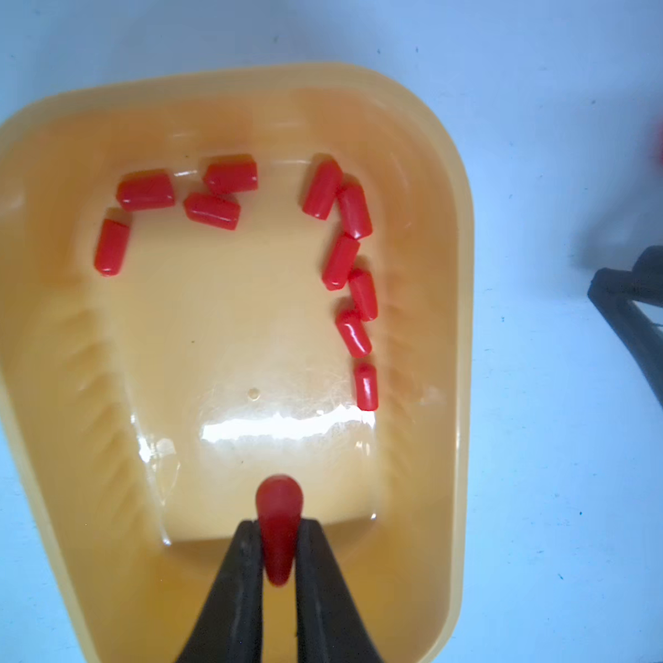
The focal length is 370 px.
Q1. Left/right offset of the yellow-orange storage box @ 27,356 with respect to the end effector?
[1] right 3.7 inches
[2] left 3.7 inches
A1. [2]

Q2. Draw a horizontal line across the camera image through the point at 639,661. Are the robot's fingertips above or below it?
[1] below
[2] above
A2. [2]

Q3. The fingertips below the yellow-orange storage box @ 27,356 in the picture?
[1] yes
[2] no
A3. [1]

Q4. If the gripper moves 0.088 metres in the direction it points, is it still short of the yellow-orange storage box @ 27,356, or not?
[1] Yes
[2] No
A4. [2]

